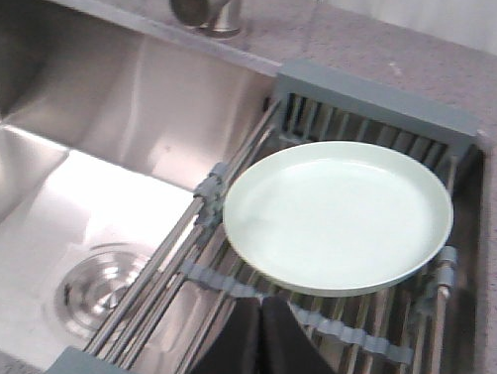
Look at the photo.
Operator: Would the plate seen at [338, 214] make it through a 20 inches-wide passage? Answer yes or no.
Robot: Yes.
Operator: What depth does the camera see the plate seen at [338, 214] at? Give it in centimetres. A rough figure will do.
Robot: About 40 centimetres.
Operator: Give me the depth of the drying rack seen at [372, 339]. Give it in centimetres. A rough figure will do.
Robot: About 36 centimetres.
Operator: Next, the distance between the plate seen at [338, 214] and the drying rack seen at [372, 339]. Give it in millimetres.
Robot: About 103 millimetres.
